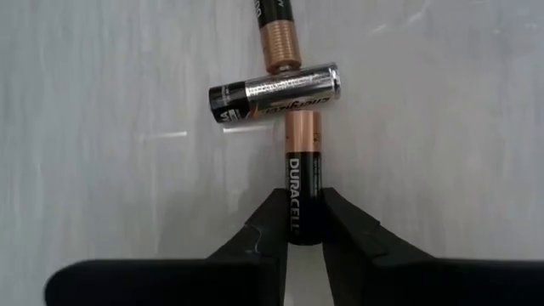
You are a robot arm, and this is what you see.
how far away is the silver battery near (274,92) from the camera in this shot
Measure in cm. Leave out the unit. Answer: 10
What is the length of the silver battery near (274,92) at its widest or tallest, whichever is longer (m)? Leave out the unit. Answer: 0.05
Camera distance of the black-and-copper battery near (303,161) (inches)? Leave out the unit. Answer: 4
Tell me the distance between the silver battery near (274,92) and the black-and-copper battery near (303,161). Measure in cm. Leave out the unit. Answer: 3
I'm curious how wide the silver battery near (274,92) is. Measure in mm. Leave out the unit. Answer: 13
